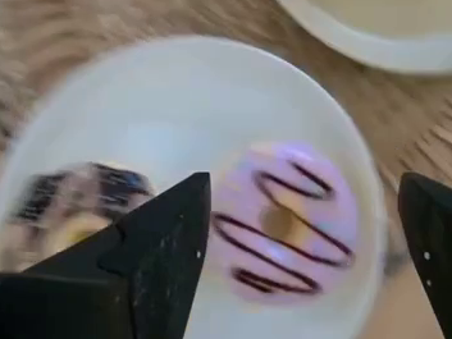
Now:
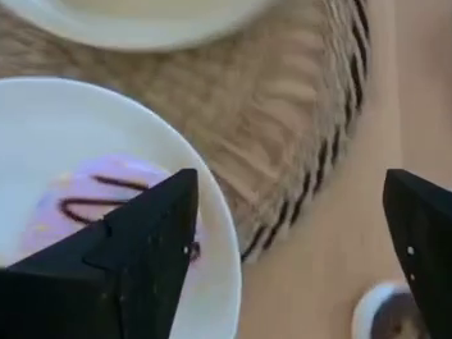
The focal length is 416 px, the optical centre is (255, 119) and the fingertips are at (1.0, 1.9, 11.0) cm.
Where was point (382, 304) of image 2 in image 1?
out of view
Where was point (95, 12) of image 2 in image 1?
[320, 5]
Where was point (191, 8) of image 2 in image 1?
[404, 35]
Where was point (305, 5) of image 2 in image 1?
out of view
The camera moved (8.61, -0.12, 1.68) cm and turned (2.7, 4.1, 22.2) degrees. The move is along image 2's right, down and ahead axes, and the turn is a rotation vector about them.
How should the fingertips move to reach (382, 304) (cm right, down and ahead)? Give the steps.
In image 1: out of view, so can't triangulate
Depth by eye ≈ 24.0 cm
Right of the camera = (x - centre x) * depth / focal length = (382 - 255) * 24.0 / 416 = 7.3 cm
Down from the camera = (y - centre y) * depth / focal length = (304 - 119) * 24.0 / 416 = 10.7 cm
From the fingertips = (right, down, depth) - fingertips = (7.3, 10.7, 24.0) - (1.0, 1.9, 11.0) = (6.3, 8.8, 13.0) cm
Would the fingertips close on that exact spot? no
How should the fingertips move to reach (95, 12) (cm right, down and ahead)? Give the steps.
In image 1: (320, 5)
Lens distortion: small
Corrected for the turn = (320, 5) rotated by (-2.7, -4.1, -22.2) degrees = (247, 16)
Parallax in x = 247 - 95 = 152 px
Pixels from centre = 247 - 255 = -8 px
Depth = (focal length * move right - pixels from centre * move ahead) / parallax = (416 * 8.61 - (-8) * 1.68) / 152 = (3581.76 - (-13.44)) / 152 = 3595.2 / 152 = 23.7 cm
Right of the camera = (x - centre x) * depth / focal length = (95 - 255) * 23.7 / 416 = -9.1 cm
Down from the camera = (y - centre y) * depth / focal length = (12 - 119) * 23.7 / 416 = -6.1 cm
From the fingertips = (right, down, depth) - fingertips = (-9.1, -6.1, 23.7) - (1.0, 1.9, 11.0) = (-10.1, -8.0, 12.7) cm
Would the fingertips close on that exact spot? no
